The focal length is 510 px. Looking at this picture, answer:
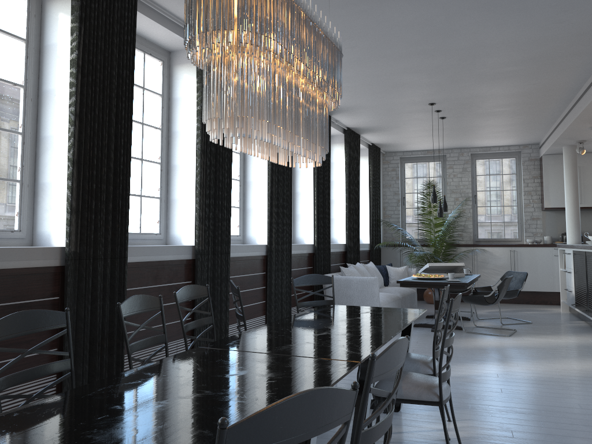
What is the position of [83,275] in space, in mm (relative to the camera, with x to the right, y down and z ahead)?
(-1497, 521, 3608)

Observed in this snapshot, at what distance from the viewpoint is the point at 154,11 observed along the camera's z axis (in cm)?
456

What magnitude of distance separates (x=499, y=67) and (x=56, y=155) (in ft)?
16.2

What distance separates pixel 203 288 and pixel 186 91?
2.36 meters

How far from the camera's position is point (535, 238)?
422 inches

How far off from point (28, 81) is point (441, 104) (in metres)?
5.77

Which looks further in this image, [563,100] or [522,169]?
[522,169]

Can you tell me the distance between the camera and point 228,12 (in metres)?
2.05

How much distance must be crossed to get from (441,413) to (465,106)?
6009 mm

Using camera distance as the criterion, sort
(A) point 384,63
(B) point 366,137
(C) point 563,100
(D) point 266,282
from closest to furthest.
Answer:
1. (A) point 384,63
2. (D) point 266,282
3. (C) point 563,100
4. (B) point 366,137

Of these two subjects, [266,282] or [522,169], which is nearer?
[266,282]

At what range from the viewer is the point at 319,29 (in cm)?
263

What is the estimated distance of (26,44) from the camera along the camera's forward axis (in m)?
3.73

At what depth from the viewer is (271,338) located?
2.92 metres

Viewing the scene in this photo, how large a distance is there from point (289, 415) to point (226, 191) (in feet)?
14.9

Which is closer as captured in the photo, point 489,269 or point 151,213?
point 151,213

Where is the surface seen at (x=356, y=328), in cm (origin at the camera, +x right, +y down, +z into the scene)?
(39, 81, 327)

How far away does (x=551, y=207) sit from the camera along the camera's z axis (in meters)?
10.3

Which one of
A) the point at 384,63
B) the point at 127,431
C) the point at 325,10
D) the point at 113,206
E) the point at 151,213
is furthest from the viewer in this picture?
the point at 384,63

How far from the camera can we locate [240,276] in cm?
578

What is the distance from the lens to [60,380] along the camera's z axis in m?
2.26

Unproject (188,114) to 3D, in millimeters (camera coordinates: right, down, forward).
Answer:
(-1074, -868, 5129)

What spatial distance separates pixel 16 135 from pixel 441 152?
30.8 ft
